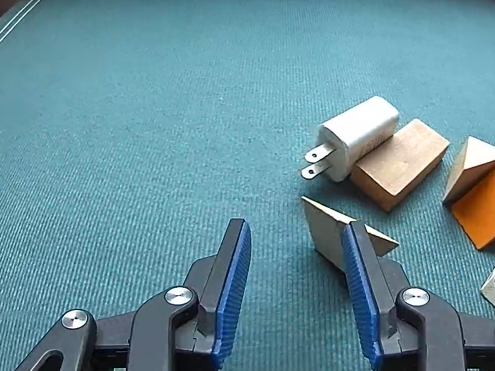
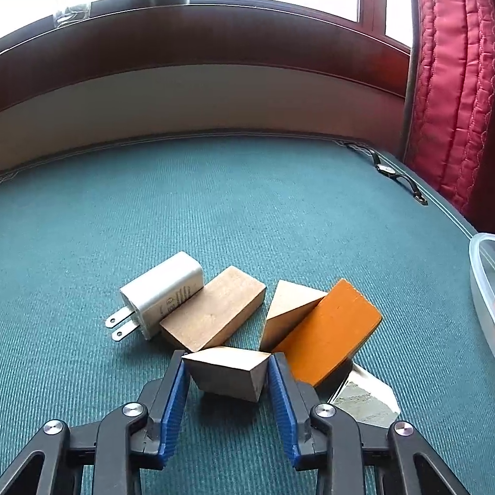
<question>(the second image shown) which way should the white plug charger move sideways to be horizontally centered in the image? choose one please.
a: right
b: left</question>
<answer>a</answer>
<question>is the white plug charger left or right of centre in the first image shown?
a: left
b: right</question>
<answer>b</answer>
